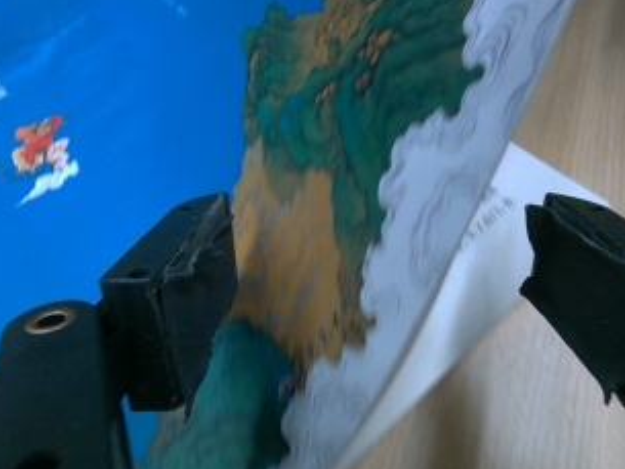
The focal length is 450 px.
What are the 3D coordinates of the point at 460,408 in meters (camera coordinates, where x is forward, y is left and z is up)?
(0.125, -0.043, -0.050)

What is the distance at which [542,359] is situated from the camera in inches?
5.07

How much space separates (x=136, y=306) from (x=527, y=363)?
11.2 cm

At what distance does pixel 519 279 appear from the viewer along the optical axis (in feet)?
0.466

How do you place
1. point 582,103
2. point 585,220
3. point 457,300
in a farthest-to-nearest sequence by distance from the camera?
point 582,103 > point 457,300 > point 585,220

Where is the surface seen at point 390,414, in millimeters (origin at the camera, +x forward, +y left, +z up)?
(126, -22, -52)

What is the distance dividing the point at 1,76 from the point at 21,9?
0.035 metres

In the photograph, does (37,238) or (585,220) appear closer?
(585,220)

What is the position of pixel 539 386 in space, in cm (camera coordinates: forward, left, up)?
(12.5, -6.7, -4.5)

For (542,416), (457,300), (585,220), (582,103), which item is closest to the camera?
(585,220)

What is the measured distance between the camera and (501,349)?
0.132m

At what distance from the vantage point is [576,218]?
75 millimetres

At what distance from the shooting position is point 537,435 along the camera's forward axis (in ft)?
0.388

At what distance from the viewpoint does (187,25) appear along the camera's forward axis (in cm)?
18.1

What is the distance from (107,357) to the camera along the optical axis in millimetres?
66

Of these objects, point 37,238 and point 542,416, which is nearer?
point 542,416

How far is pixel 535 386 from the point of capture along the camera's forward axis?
0.125m

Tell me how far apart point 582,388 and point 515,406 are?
21mm

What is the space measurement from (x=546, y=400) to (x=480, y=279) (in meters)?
0.041

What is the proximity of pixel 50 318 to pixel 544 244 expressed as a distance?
8.6 cm

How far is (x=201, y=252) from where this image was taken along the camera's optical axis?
85mm

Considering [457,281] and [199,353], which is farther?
[457,281]

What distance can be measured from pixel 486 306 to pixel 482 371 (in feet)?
0.069
